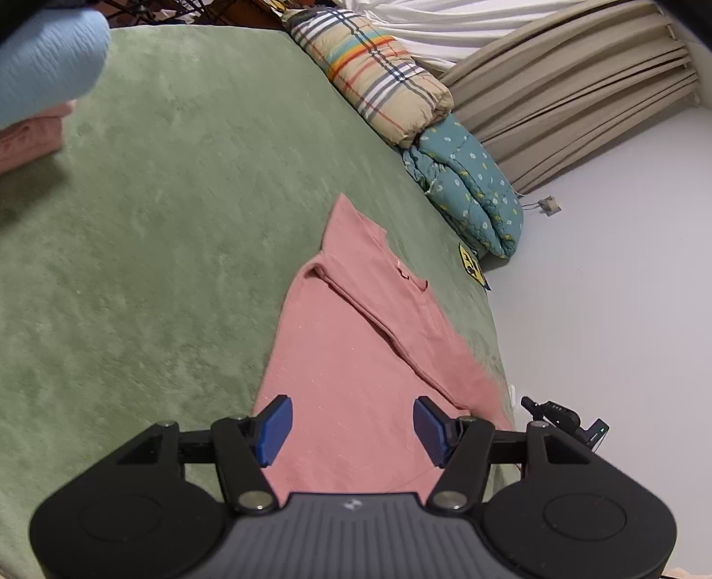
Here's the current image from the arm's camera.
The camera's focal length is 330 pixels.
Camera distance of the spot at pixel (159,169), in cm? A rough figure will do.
29cm
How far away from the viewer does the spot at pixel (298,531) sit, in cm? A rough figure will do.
5cm
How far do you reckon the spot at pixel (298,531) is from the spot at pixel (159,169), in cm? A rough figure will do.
37cm
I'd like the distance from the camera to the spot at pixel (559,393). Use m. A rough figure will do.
0.96m
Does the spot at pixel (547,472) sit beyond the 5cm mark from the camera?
yep
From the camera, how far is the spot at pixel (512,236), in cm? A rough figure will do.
142cm
